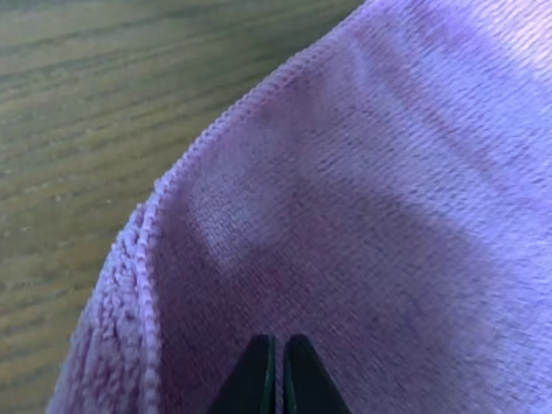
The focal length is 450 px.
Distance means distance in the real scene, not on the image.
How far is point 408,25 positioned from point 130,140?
9.0cm

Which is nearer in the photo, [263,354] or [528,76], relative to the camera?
[263,354]

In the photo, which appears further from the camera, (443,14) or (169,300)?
(443,14)

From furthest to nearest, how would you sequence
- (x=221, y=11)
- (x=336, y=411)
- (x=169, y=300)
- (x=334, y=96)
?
(x=221, y=11) → (x=334, y=96) → (x=169, y=300) → (x=336, y=411)

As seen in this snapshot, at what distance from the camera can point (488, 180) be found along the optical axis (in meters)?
0.120

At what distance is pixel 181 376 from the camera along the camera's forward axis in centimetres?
10.2

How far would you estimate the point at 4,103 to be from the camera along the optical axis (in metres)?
0.135

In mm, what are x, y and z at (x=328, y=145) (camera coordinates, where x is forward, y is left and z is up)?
(123, -14, 17)

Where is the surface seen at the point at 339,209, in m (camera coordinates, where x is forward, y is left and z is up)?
(0.117, -0.016, -0.001)

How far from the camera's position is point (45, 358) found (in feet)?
0.359

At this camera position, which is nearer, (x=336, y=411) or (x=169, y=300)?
(x=336, y=411)

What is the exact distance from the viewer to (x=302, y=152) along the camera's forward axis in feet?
0.398

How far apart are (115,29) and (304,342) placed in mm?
117

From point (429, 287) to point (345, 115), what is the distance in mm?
51

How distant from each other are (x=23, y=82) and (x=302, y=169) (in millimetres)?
92

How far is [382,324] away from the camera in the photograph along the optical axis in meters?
0.107

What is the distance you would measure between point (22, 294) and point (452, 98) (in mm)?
129

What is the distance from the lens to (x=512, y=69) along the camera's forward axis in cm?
13.2

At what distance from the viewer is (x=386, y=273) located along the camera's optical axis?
11.1cm

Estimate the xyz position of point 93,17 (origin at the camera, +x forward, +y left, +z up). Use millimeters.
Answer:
(147, 61, 63)

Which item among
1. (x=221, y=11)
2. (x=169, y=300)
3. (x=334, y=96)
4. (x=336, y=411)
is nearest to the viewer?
(x=336, y=411)

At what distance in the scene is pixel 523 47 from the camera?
13.4 cm

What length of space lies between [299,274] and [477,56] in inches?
3.36
